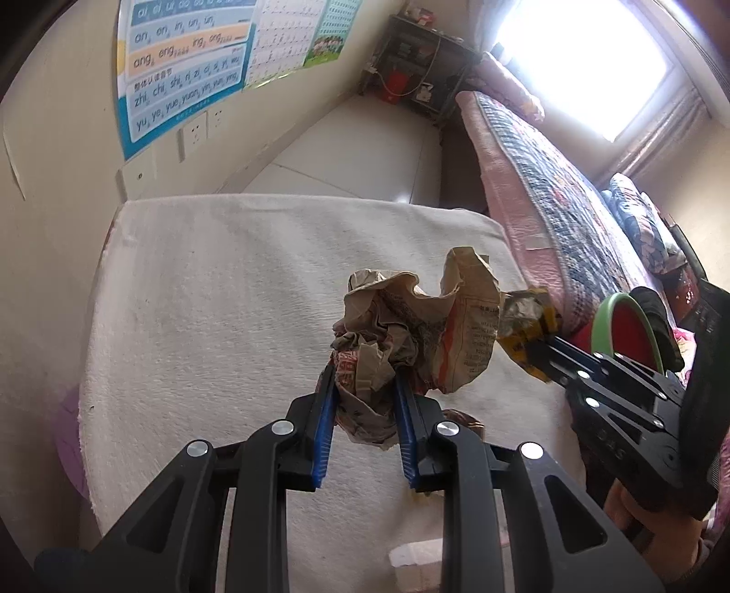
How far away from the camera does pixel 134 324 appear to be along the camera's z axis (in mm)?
171

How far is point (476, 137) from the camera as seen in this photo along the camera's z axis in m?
0.877

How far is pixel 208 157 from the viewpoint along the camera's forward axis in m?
0.563

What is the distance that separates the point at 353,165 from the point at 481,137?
22.26 inches

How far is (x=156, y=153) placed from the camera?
1.201 feet

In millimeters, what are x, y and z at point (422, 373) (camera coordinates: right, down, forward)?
(25, 29, 120)

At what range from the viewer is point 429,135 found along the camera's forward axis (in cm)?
162.8

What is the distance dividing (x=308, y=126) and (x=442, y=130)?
1088 millimetres

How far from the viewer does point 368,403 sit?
0.103 meters

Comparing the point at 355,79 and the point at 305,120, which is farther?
the point at 355,79

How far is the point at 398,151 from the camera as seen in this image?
4.399 ft

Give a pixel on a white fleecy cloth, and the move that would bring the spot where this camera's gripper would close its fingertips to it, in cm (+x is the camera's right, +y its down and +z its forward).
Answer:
(219, 297), offset (-12.1, -4.3, 8.1)

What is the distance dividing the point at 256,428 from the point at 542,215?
23.24 inches

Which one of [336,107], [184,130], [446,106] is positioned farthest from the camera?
[446,106]

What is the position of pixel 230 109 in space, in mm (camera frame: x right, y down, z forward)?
(-344, -505, 519)

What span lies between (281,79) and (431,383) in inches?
38.72

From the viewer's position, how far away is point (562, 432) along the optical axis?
0.891 ft

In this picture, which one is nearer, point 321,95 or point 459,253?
point 459,253
